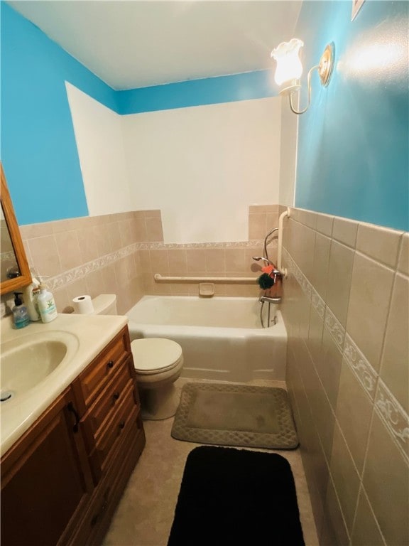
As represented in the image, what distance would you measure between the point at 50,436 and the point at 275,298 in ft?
5.81

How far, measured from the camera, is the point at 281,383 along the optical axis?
180cm

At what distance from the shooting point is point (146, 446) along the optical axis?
1390mm

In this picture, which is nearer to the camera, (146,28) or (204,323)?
(146,28)

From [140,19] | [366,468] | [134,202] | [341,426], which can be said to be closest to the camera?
[366,468]

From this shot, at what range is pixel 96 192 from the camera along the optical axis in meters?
1.83

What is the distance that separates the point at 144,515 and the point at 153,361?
69 cm

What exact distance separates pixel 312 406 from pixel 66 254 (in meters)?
1.64

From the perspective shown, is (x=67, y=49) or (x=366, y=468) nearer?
(x=366, y=468)

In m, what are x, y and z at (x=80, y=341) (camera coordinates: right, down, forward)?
(-0.51, 0.28, 0.96)

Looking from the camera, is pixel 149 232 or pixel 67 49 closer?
pixel 67 49

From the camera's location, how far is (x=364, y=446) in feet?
2.00

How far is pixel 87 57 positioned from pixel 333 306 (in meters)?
2.21

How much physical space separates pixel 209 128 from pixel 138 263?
4.82 feet

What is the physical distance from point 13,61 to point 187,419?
226cm

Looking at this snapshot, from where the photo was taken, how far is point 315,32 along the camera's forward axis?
1042 mm

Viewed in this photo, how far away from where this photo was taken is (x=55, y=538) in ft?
2.38

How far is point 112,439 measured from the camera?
1039mm

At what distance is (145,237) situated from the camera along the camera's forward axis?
8.04 ft

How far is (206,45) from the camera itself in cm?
159

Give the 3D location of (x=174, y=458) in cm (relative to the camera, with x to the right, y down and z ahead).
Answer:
(-17, 105, 132)

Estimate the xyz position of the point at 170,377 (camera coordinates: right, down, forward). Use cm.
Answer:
(-21, 64, 143)

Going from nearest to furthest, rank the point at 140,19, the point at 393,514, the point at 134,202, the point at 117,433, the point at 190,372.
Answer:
the point at 393,514 → the point at 117,433 → the point at 140,19 → the point at 190,372 → the point at 134,202
